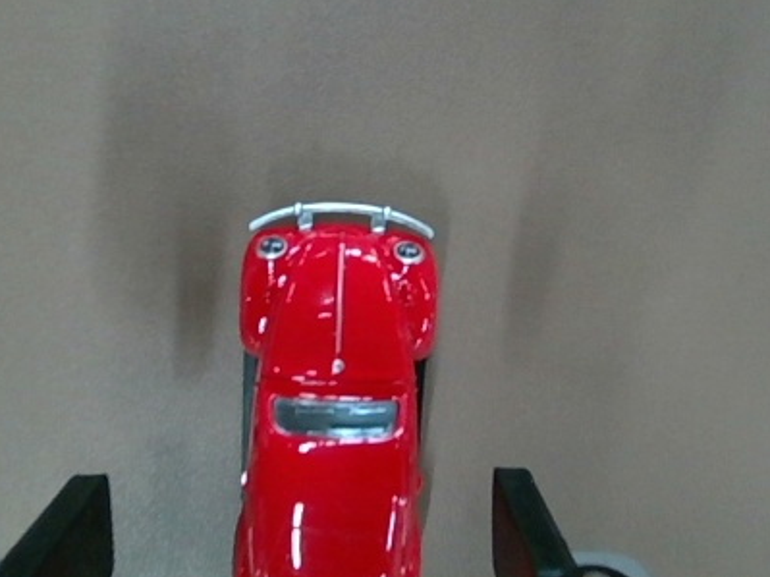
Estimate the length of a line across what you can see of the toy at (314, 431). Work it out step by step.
True size ≈ 3.7 cm
Edge pixels: (244, 428), (418, 436)
Apparent size = √((418 - 244)² + (436 - 428)²) = 174 px
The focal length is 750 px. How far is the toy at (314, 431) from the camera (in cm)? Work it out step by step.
Depth = focal length · true size / apparent size = 750 · 3.7 / 174 = 15.9 cm
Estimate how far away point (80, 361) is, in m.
0.182
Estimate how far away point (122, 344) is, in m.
0.182
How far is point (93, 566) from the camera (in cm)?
14.4
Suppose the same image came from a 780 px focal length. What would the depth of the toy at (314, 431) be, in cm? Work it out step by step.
Depth = focal length · true size / apparent size = 780 · 3.7 / 174 = 16.6 cm
